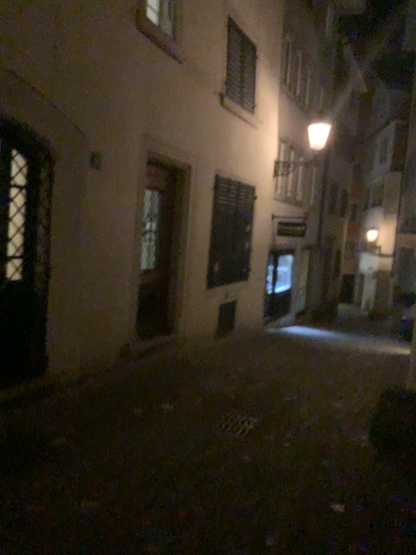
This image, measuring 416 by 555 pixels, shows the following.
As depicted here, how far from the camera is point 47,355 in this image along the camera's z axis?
4711 mm

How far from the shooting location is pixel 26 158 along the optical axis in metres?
4.32

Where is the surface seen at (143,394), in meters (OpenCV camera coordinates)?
(-0.67, 1.28, 4.87)

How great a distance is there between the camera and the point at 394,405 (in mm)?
3967

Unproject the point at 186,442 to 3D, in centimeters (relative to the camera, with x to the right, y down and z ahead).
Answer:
(-17, 143, 392)

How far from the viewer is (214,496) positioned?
121 inches

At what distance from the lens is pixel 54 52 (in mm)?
4160

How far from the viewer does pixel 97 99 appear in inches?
188

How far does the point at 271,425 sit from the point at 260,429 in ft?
0.59

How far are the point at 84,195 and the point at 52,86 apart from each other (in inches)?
42.9

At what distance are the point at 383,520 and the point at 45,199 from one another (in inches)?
151

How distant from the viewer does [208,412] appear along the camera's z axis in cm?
475

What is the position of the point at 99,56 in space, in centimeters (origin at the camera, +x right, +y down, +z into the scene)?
(-108, -216, 469)

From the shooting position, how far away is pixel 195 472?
11.1ft

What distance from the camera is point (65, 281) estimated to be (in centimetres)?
477

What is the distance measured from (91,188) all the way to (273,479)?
3.30 meters
